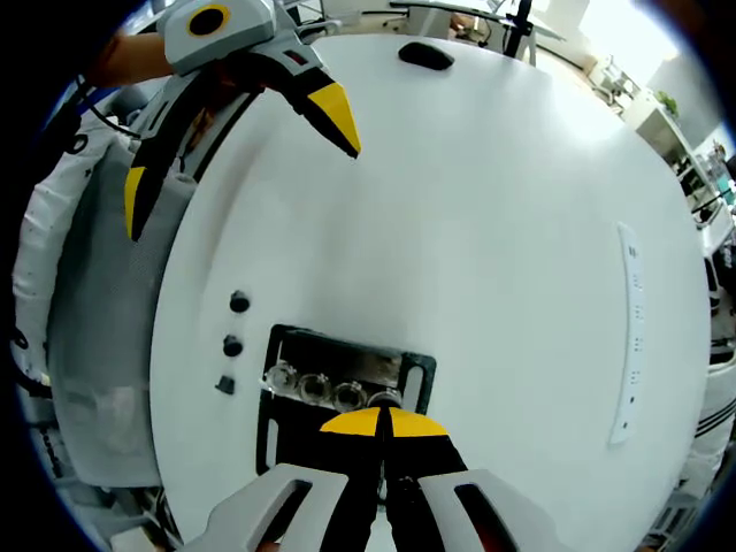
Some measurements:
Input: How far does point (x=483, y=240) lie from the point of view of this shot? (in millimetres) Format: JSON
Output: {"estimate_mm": 203}
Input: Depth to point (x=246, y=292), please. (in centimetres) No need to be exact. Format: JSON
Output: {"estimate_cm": 20}
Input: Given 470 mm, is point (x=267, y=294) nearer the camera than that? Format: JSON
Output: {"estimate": true}
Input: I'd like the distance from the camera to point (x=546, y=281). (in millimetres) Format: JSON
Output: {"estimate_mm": 195}
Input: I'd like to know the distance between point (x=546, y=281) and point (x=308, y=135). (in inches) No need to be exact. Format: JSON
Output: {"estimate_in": 12}
